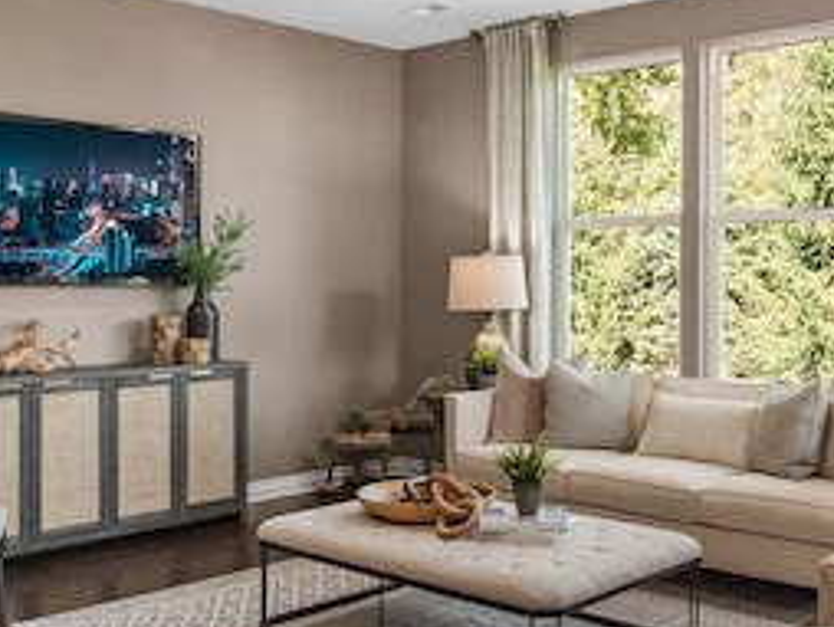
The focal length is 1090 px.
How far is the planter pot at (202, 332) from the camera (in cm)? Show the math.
Edge pixels: (201, 291), (201, 365)
Actual size ≈ 38.7 cm
Size in the image = 365 − 291 = 74 px
Depth = focal length × actual size ÷ size in the image = 1090 × 38.7 ÷ 74 = 570.0 cm
